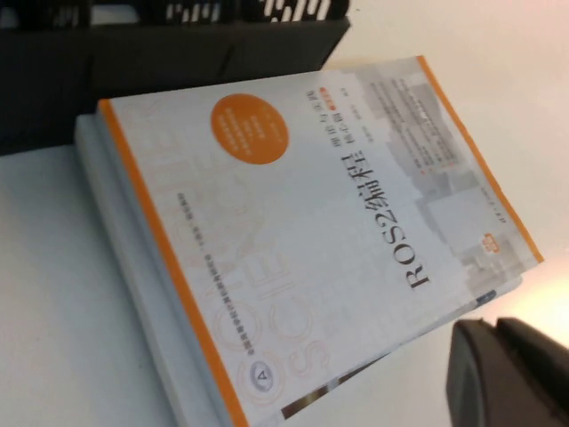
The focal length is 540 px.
The surface at [460, 269] and the surface at [13, 60]: which of them is farther from the lens? -> surface at [460, 269]
Compare the surface at [355, 290] with the surface at [516, 140]: which one is closer to the camera? -> surface at [355, 290]
How far does the surface at [183, 382] lie from the point of view of this shot? Give it in centimetres. Just the number. -> 25.6
